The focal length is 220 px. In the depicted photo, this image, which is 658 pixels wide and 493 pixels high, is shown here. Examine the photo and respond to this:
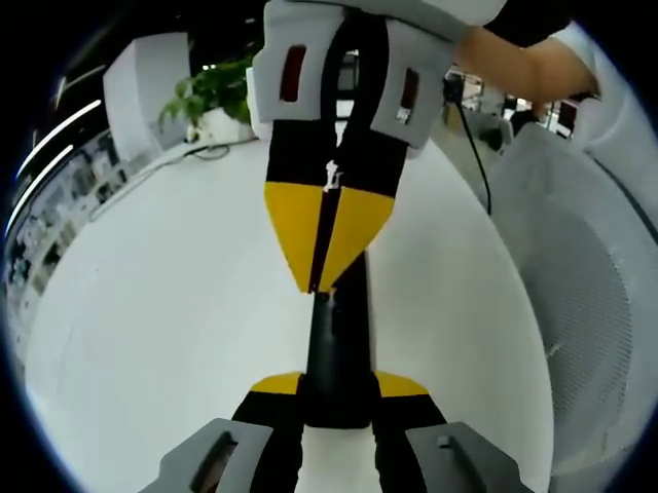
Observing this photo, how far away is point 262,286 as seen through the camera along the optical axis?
174mm

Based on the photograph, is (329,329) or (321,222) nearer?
(321,222)

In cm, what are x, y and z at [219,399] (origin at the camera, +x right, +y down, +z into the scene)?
(-8.1, 9.3, 11.0)

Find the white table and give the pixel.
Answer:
[154, 340]

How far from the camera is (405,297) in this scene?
163 millimetres

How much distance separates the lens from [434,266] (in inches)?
7.19

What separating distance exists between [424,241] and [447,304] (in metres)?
0.072

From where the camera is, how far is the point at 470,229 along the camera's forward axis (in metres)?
0.218

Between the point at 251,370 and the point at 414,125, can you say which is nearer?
the point at 414,125

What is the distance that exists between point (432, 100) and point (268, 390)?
13.6 centimetres

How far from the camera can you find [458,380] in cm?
11.5

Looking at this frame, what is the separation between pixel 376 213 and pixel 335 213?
0.048 ft

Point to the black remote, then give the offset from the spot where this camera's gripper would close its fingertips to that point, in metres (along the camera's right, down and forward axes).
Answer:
(339, 353), offset (0.003, 0.004, -0.002)

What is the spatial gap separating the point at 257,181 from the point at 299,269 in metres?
0.289

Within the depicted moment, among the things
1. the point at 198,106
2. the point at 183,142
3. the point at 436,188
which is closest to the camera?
the point at 436,188

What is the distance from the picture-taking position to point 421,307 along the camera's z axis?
0.511 ft

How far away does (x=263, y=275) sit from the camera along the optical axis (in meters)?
0.182

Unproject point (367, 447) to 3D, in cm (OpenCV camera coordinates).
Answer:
(1.6, 10.8, 9.3)

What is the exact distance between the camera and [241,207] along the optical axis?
10.28 inches
